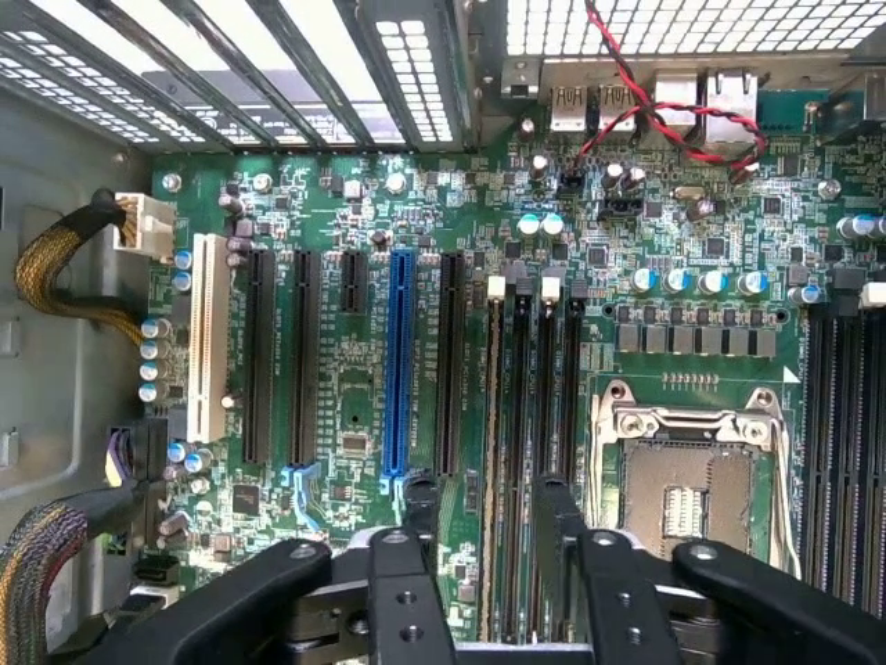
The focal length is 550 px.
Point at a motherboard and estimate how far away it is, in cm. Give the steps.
Position in the image: (490, 319)
Edges: (147, 405), (851, 351)
Size in the image = √((851 − 147)² + (405 − 351)²) = 706 px
True size ≈ 28.9 cm
Distance = focal length × true size ÷ size in the image = 550 × 28.9 ÷ 706 = 22.5 cm
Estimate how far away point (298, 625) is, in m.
0.090
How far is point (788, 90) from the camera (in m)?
0.198
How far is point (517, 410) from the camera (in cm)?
22.0
